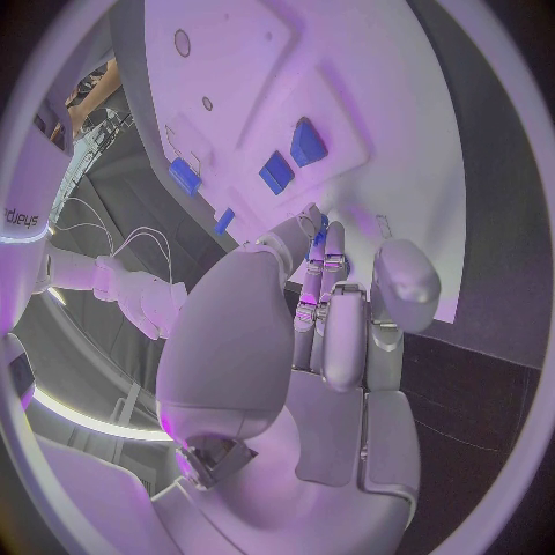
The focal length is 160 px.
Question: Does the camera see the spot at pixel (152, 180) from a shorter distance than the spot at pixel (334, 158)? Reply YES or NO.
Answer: NO

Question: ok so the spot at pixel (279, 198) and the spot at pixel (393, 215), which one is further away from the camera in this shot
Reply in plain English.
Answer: The spot at pixel (279, 198) is farther.

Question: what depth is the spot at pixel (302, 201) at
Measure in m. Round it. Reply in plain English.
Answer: 0.14 metres from the camera.

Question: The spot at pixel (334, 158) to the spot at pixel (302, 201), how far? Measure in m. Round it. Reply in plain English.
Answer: Best guess: 0.06 metres.

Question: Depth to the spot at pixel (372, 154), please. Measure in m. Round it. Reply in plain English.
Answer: Roughly 0.07 metres from the viewpoint.

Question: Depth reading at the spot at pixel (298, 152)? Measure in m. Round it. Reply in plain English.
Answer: The depth is 0.08 metres.

